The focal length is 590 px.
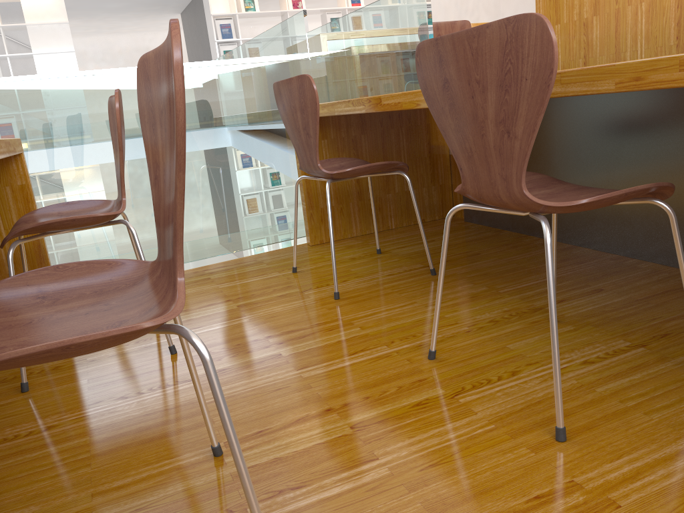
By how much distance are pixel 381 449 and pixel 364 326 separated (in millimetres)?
602

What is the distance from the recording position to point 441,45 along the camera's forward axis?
3.54 feet

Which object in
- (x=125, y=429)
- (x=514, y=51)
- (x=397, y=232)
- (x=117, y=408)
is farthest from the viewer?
(x=397, y=232)

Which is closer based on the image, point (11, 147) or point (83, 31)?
point (11, 147)

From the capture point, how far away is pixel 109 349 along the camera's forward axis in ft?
5.48

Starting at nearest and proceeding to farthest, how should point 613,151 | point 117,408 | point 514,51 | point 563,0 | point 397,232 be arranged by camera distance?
point 514,51 → point 117,408 → point 613,151 → point 563,0 → point 397,232

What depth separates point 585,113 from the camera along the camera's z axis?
1997 mm

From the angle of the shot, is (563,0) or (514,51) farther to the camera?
(563,0)

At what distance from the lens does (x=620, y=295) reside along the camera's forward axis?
1628 mm

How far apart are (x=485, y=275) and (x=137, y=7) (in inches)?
338

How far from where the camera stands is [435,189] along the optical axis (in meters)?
2.85

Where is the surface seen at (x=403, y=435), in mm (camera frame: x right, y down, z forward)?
(112, 324, 1076)

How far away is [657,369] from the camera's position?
3.95 ft

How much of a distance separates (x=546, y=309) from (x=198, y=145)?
59.4 inches

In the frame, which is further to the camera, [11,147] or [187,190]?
[187,190]

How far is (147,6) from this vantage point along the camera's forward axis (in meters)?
8.80

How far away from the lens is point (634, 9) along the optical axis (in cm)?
202

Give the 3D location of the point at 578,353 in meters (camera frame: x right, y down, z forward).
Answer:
(0.53, 0.21, 1.32)

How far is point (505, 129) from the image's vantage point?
1002 millimetres

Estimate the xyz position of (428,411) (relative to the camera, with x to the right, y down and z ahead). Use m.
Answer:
(0.17, 0.30, 1.15)

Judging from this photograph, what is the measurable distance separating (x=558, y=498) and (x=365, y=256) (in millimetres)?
1555

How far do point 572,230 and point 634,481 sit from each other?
4.62ft

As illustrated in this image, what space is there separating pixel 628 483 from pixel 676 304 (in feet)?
2.63
